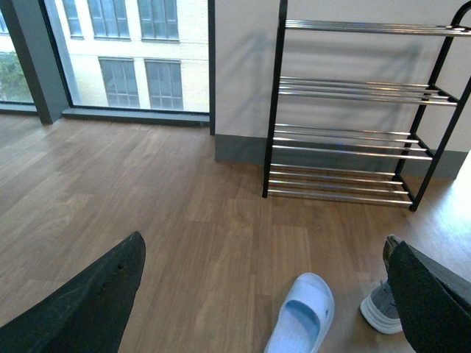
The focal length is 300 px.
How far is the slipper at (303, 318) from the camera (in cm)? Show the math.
True span ≈ 9.4 cm
Edges: (280, 310), (328, 328)
Span in pixels = √((328 − 280)² + (328 − 310)²) = 51 px
Distance from the camera = focal length × true span ÷ span in pixels = 300 × 9.4 ÷ 51 = 55.3 cm
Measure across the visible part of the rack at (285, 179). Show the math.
True span ≈ 49.8 cm
Edges: (272, 90), (463, 107)
Span in pixels = √((463 − 272)² + (107 − 90)²) = 192 px
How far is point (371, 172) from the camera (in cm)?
112.3
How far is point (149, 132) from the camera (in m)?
1.456
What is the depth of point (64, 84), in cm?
165.0
